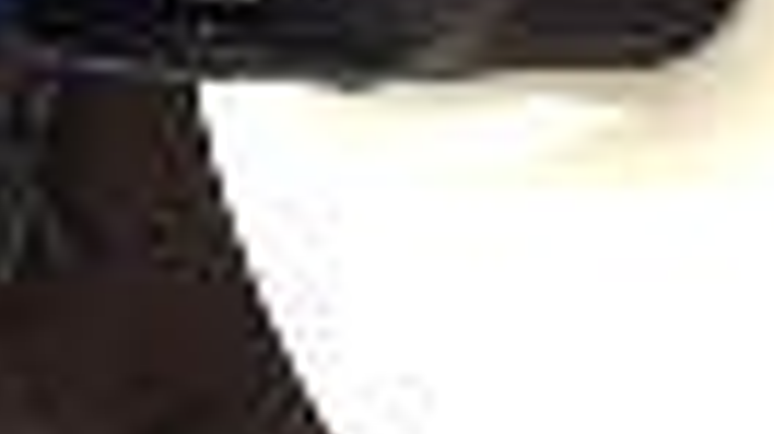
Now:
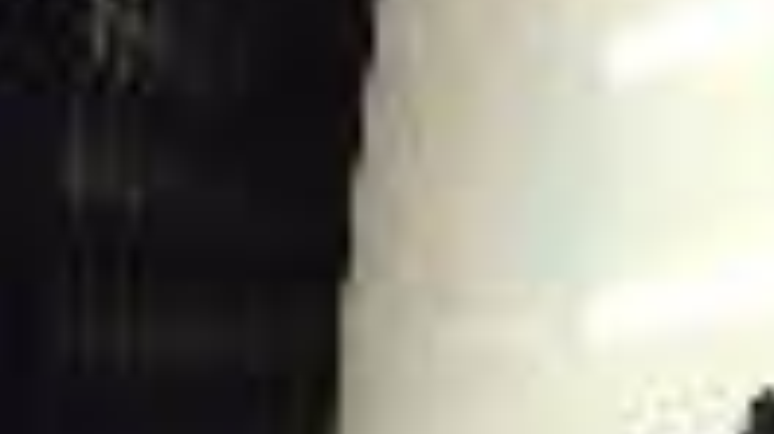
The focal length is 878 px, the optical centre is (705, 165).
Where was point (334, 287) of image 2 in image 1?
out of view
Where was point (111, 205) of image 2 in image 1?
out of view
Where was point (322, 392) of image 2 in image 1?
out of view
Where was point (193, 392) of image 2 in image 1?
out of view
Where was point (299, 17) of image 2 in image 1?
out of view
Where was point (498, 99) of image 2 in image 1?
out of view
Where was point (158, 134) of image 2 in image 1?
out of view
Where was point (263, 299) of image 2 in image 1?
out of view
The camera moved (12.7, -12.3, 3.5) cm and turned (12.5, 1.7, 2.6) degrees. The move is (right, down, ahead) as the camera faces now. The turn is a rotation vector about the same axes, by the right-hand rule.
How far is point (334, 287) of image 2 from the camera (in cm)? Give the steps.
Same point in image 1: out of view, so can't triangulate
Estimated depth ≈ 27.3 cm
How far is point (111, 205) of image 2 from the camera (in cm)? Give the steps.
Same point in image 1: out of view, so can't triangulate
Estimated depth ≈ 19.8 cm
